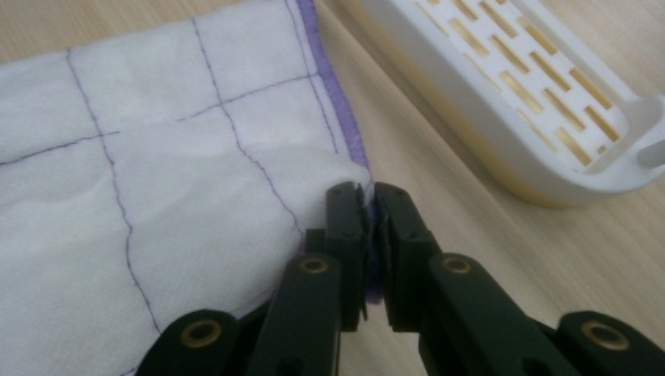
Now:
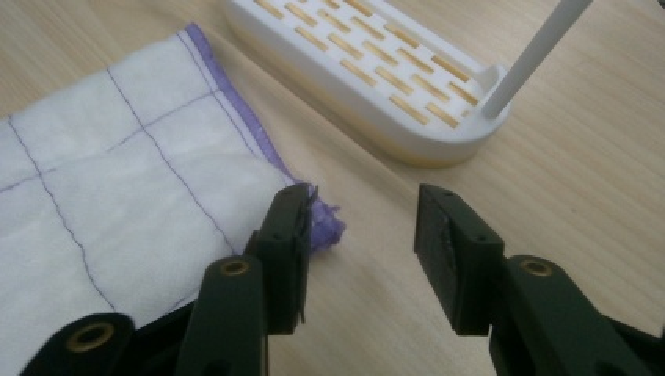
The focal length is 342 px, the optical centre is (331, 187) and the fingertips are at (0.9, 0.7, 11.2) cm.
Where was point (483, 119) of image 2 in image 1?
[636, 166]
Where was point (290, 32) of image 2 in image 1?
[410, 5]
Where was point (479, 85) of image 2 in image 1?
[623, 116]
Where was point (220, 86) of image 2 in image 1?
[319, 70]
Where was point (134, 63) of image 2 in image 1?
[225, 20]
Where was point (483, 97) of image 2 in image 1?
[635, 136]
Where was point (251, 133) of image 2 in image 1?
[345, 140]
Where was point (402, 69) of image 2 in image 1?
[532, 79]
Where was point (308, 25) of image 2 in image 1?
[427, 3]
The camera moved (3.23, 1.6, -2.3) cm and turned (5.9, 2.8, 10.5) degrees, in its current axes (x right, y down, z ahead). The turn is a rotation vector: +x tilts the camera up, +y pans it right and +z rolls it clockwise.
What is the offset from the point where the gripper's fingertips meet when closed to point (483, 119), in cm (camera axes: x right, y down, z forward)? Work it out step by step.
Same point in image 1: (636, 166)
Lens distortion: small
With the camera's turn undone = (636, 166) rotated by (-5.9, -2.8, -10.5) degrees = (600, 150)
Parallax in x = 600 − 483 = 117 px
Pixels from centre = 600 − 331 = 269 px
Depth = (focal length × move right − pixels from centre × move ahead) ÷ parallax = (342 × 3.23 − 269 × (-2.3)) ÷ 117 = (1104.66 − (-618.7)) ÷ 117 = 1723.36 ÷ 117 = 14.7 cm
Right of the camera = (x − centre x) × depth ÷ focal length = (483 − 331) × 14.7 ÷ 342 = 6.5 cm
Down from the camera = (y − centre y) × depth ÷ focal length = (119 − 187) × 14.7 ÷ 342 = -2.9 cm
From the fingertips = (right, down, depth) − fingertips = (6.5, -2.9, 14.7) − (0.9, 0.7, 11.2) = (5.6, -3.6, 3.5) cm
Between the fingers? no
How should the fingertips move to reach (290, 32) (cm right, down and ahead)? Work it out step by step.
Same point in image 1: (410, 5)
Lens distortion: small
With the camera's turn undone = (410, 5) rotated by (-5.9, -2.8, -10.5) degrees = (360, 40)
Parallax in x = 360 − 290 = 70 px
Pixels from centre = 360 − 331 = 29 px
Depth = (focal length × move right − pixels from centre × move ahead) ÷ parallax = (342 × 3.23 − 29 × (-2.3)) ÷ 70 = (1104.66 − (-66.7)) ÷ 70 = 1171.36 ÷ 70 = 16.7 cm
Right of the camera = (x − centre x) × depth ÷ focal length = (290 − 331) × 16.7 ÷ 342 = -2.0 cm
Down from the camera = (y − centre y) × depth ÷ focal length = (32 − 187) × 16.7 ÷ 342 = -7.6 cm
From the fingertips = (right, down, depth) − fingertips = (-2.0, -7.6, 16.7) − (0.9, 0.7, 11.2) = (-2.9, -8.3, 5.5) cm
Between the fingers? no
